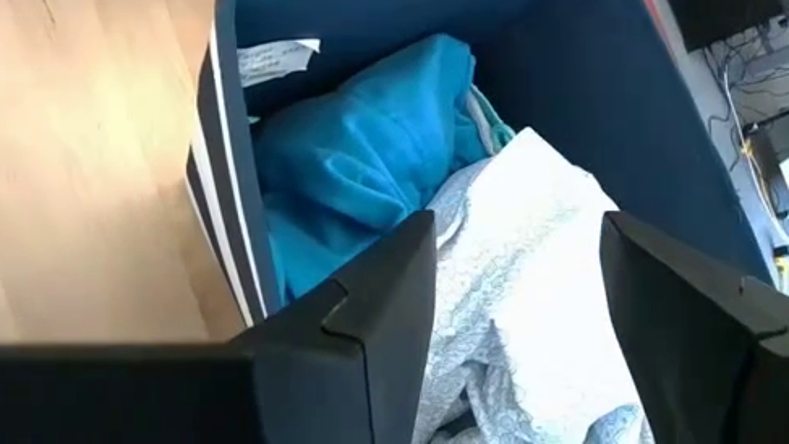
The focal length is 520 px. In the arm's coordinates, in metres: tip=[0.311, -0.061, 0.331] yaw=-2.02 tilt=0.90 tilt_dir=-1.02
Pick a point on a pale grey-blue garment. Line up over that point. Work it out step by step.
Pale grey-blue garment: pixel (519, 258)
Going straight down, the gripper lands at: (218, 318)
Offset right in the image ≈ 0.079 m
Offset up in the image ≈ 0.017 m
Image right, in the arm's axes = (cos(yaw), sin(yaw)) = (cos(-2.02), sin(-2.02)) = (-0.434, -0.901)
Image up, in the arm's axes = (-sin(yaw), cos(yaw)) = (0.901, -0.434)
Move = offset right × image right + offset up × image up = 0.079 × (-0.434, -0.901) + 0.017 × (0.901, -0.434) = (-0.019, -0.079) m
New position = tip + move = (0.311, -0.061) + (-0.019, -0.079) = (0.292, -0.140) m
Length of the move = √((-0.019)² + (-0.079)²) = 0.081 m
Lined up before moving (within 0.02 m)? 0.081 ≥ 0.02, so no
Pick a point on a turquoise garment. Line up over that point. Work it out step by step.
Turquoise garment: pixel (358, 153)
Going straight down, the gripper lands at: (218, 318)
Offset right in the image ≈ 0.023 m
Offset up in the image ≈ 0.073 m
Image right, in the arm's axes = (cos(yaw), sin(yaw)) = (cos(-2.02), sin(-2.02)) = (-0.434, -0.901)
Image up, in the arm's axes = (-sin(yaw), cos(yaw)) = (0.901, -0.434)
Move = offset right × image right + offset up × image up = 0.023 × (-0.434, -0.901) + 0.073 × (0.901, -0.434) = (0.056, -0.052) m
New position = tip + move = (0.311, -0.061) + (0.056, -0.052) = (0.367, -0.113) m
Length of the move = √(0.056² + (-0.052)²) = 0.076 m
Lined up before moving (within 0.02 m)? 0.076 ≥ 0.02, so no
